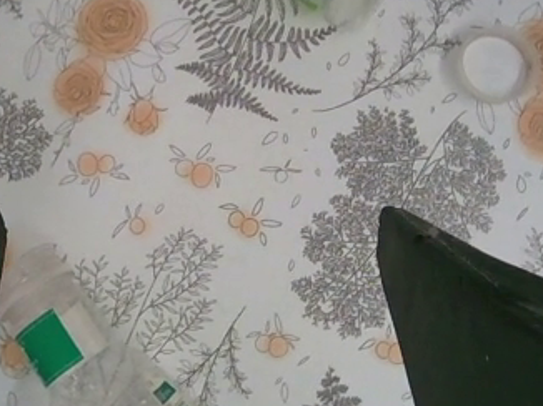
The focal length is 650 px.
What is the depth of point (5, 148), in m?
0.354
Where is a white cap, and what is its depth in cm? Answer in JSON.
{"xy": [493, 60], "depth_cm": 34.9}
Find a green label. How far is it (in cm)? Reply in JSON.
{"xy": [45, 341], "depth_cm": 29.4}
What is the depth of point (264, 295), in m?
0.334
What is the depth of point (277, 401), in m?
0.324
